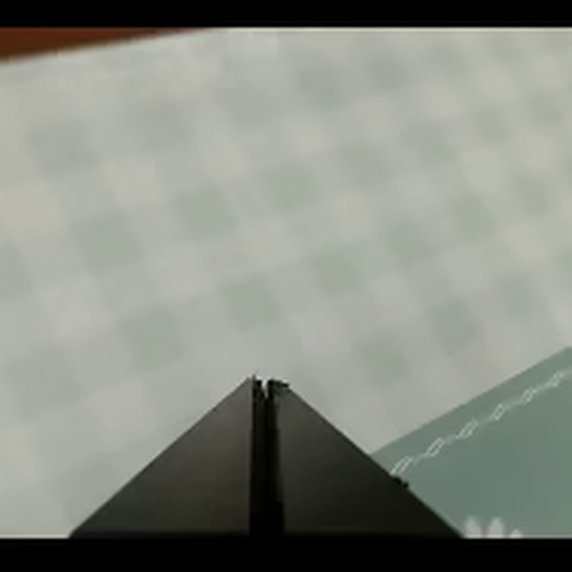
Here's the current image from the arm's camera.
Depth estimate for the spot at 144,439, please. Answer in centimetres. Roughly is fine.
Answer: 47
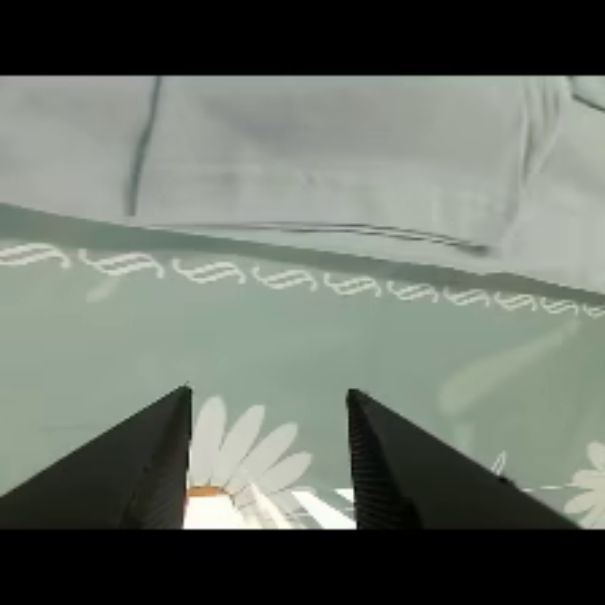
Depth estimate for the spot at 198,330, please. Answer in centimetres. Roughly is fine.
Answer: 26
